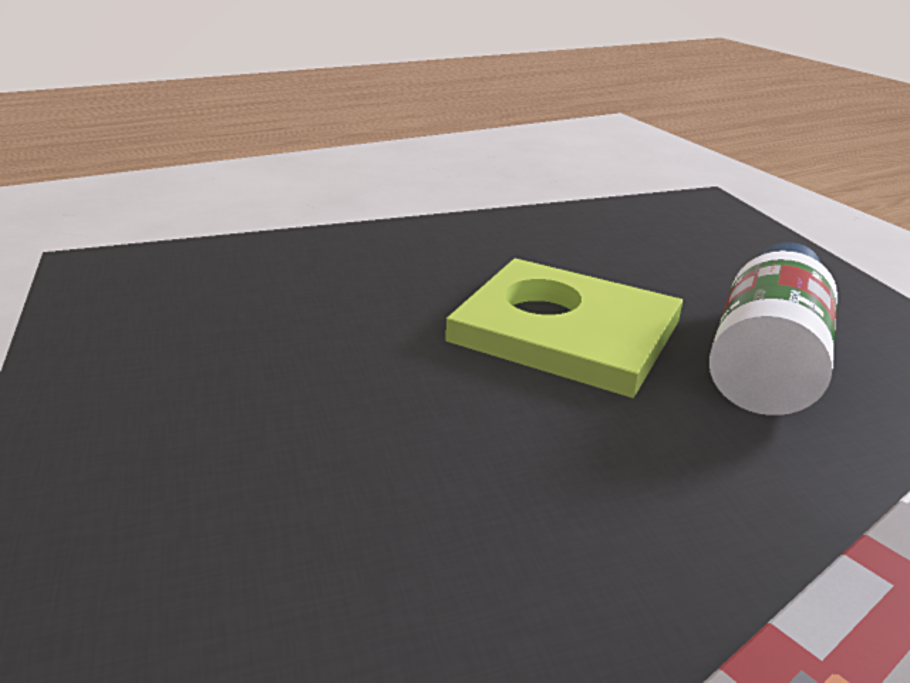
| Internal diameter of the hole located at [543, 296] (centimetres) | 3.6 |
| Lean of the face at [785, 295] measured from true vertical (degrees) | 88 |
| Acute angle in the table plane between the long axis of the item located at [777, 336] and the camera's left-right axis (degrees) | 65 |
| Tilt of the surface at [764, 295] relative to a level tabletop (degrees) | 22 |
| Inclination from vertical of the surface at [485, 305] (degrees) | 90 |
